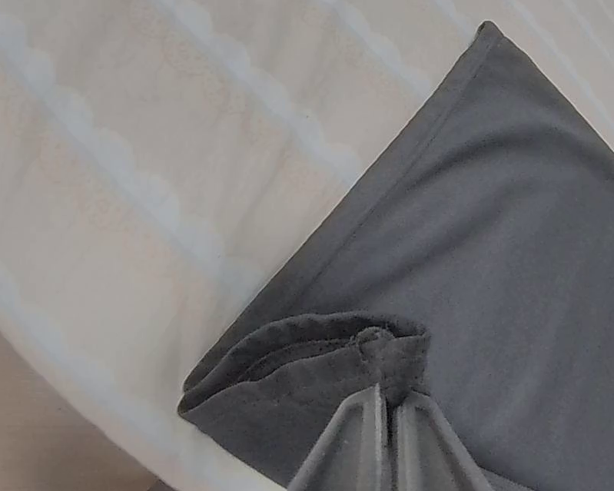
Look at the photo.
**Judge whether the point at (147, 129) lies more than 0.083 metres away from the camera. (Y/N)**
Y.

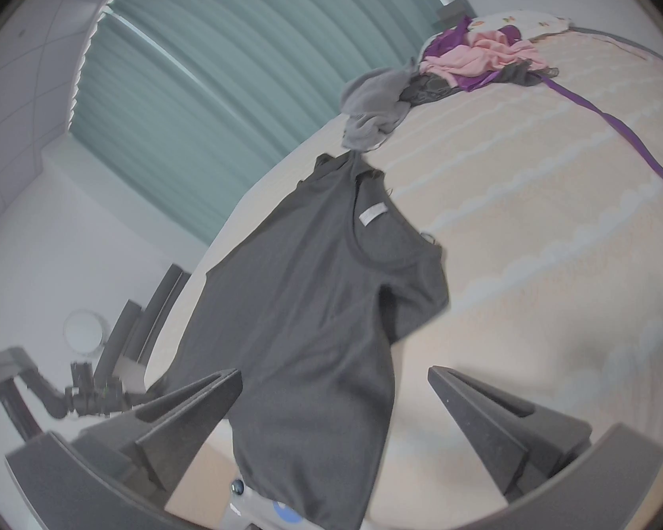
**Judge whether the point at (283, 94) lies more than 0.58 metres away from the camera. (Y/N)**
Y.

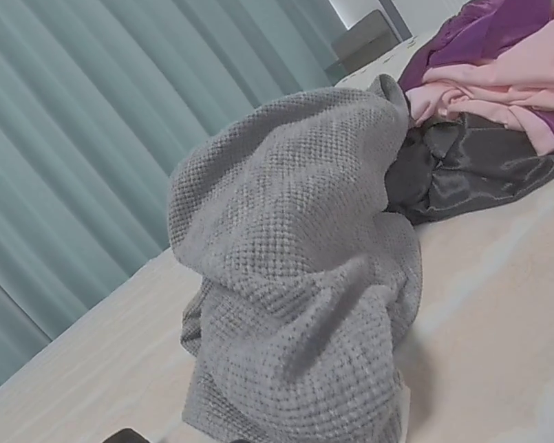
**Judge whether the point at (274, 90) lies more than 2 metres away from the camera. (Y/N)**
N.

